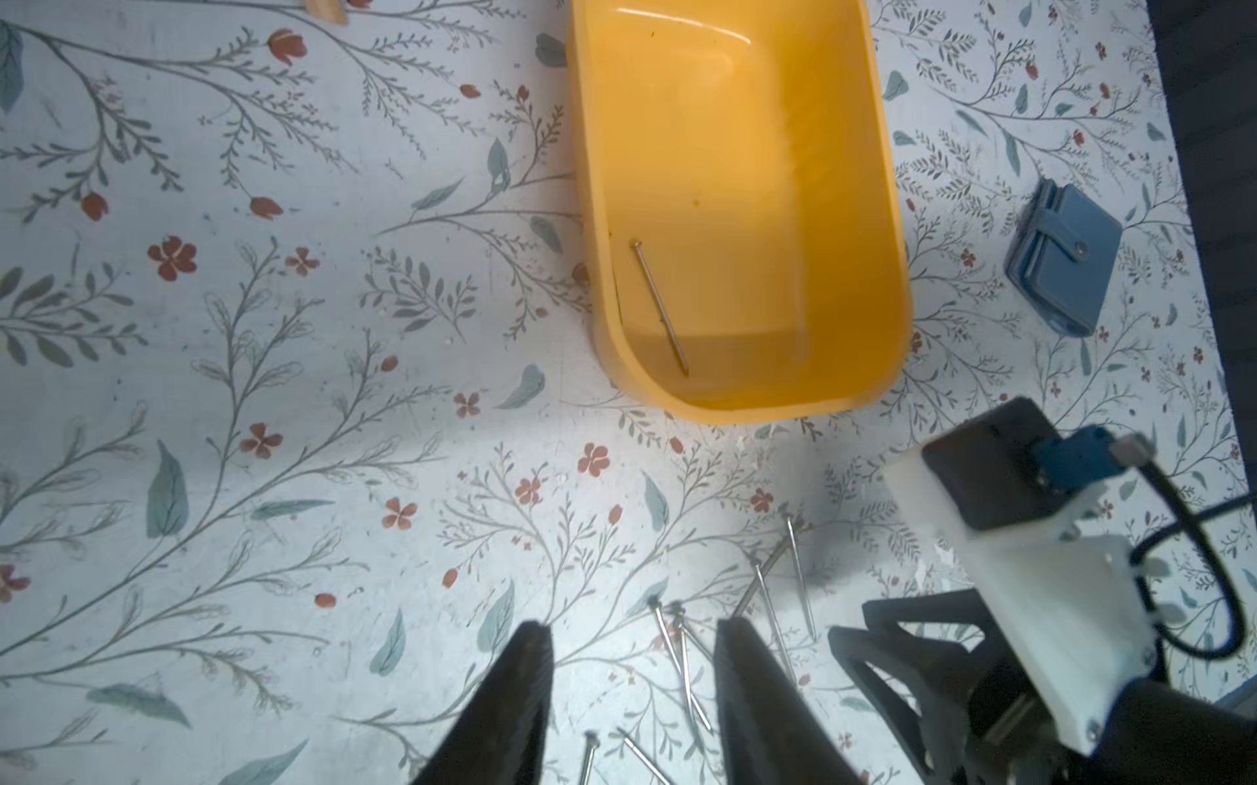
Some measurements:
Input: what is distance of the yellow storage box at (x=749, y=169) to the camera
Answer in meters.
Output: approx. 0.278 m
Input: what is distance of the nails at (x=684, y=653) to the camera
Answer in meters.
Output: approx. 0.235 m
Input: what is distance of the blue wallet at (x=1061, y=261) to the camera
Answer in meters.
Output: approx. 0.347 m
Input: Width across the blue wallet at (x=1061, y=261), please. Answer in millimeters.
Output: approx. 87 mm
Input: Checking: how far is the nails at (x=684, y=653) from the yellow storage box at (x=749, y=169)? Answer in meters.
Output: approx. 0.270 m
